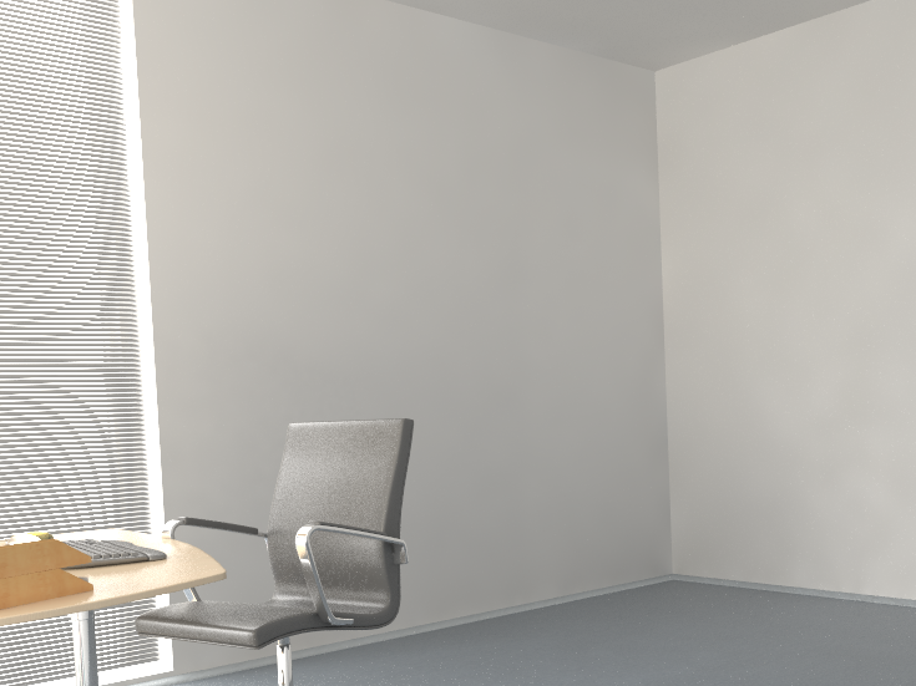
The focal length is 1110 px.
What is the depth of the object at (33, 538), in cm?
321.0
